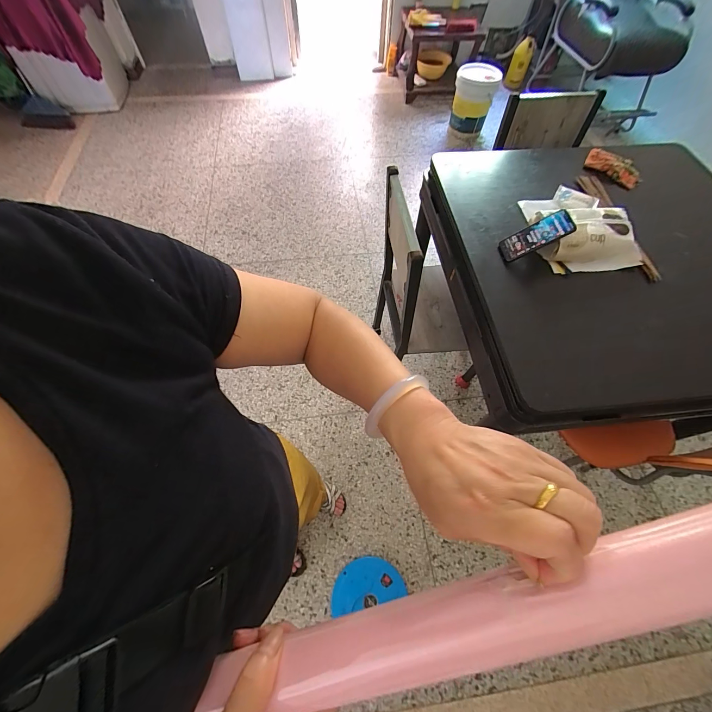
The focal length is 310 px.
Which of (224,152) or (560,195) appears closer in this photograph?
(560,195)

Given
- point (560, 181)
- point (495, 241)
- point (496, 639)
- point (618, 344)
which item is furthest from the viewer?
point (560, 181)

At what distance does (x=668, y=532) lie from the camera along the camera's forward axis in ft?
0.57

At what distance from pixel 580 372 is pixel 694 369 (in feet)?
0.69

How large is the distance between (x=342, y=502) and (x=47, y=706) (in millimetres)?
1150

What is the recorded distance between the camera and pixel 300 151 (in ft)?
7.74

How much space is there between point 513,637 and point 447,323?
102.7 centimetres

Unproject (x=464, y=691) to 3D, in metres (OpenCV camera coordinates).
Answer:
(0.342, 1.053, 0.983)

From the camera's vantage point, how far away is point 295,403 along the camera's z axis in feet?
4.72

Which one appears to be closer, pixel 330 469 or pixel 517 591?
pixel 517 591

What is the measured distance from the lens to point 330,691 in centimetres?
20.0

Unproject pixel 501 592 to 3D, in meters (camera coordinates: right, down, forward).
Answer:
(0.086, 0.140, 0.185)

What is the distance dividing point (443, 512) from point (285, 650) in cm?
15.3

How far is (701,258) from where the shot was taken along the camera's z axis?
81.4 cm

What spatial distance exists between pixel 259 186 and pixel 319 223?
539mm

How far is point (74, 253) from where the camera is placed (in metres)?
0.16

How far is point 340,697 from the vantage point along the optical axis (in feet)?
0.65

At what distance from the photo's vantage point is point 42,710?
13.2cm

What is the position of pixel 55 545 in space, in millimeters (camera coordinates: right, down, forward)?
(-141, 89, 147)

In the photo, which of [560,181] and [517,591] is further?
[560,181]

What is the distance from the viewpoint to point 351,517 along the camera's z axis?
1.22 m

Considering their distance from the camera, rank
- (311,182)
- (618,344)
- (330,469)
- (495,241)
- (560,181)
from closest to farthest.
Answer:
(618,344), (495,241), (560,181), (330,469), (311,182)

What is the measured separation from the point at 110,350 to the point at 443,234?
1010 mm
